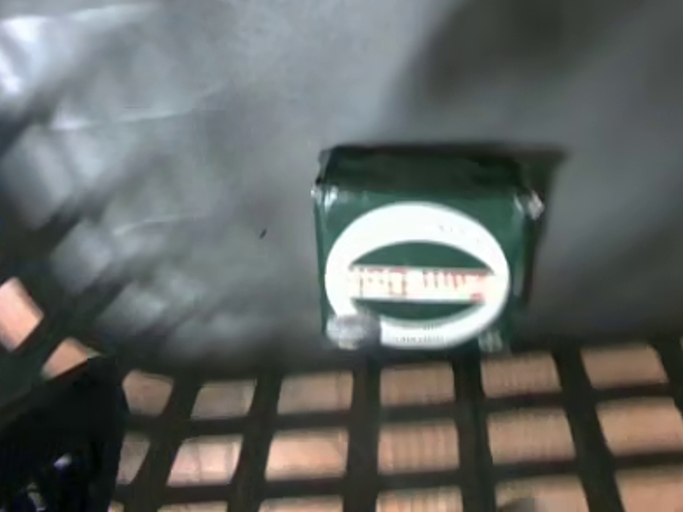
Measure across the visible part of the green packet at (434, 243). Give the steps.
Real size: about 6.9 cm
Edges: (431, 350), (437, 144)
Size in the image = sqrt((437 - 431)^2 + (350 - 144)^2) = 206 px
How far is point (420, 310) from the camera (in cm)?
18.3
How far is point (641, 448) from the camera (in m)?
0.17
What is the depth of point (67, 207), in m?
0.18
